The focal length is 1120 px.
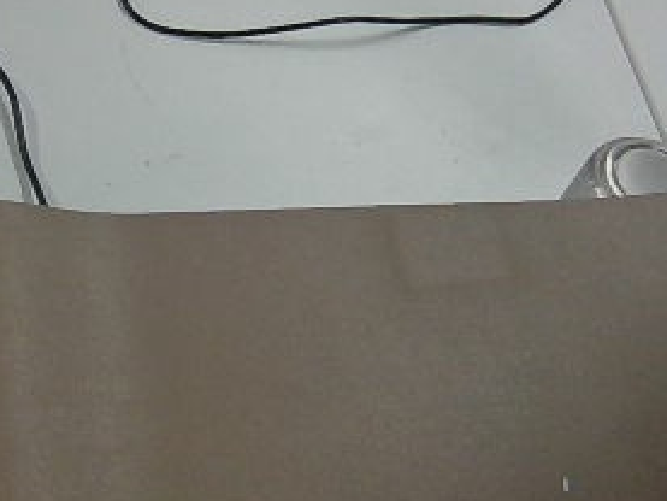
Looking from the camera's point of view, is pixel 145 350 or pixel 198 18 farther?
pixel 198 18

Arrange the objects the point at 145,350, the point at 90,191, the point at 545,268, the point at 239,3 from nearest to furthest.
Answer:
the point at 145,350
the point at 545,268
the point at 90,191
the point at 239,3

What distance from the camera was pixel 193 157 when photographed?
554 mm

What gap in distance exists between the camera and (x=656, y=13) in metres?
0.689

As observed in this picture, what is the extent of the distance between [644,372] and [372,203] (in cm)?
18.6

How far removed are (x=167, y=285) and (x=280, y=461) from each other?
7.3 centimetres

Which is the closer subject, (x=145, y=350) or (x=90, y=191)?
(x=145, y=350)

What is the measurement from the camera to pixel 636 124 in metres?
0.640

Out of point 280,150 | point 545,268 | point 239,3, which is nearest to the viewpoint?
point 545,268

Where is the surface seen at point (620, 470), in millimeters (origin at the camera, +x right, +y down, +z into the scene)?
(98, 76, 398)

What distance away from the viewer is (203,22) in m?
0.601

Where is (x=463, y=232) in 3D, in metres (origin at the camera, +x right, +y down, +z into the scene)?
(0.049, -0.007, 0.433)

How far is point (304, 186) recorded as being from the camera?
562mm

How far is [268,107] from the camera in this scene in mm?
583

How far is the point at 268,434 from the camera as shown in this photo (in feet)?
1.215

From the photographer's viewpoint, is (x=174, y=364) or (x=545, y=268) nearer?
(x=174, y=364)

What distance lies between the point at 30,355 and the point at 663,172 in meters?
0.346

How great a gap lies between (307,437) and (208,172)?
212mm

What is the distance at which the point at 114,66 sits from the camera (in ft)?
1.877

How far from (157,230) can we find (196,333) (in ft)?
0.141

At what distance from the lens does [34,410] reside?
0.353 meters

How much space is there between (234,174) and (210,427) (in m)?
0.212

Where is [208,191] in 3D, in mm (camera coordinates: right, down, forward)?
(-61, -29, 546)
